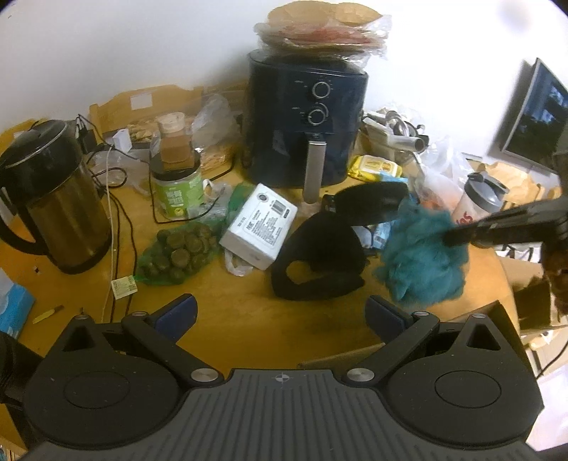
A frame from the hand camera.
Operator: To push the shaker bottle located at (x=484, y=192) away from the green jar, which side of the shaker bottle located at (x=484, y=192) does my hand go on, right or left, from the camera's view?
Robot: Left.
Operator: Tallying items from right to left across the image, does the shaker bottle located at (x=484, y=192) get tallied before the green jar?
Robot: Yes.
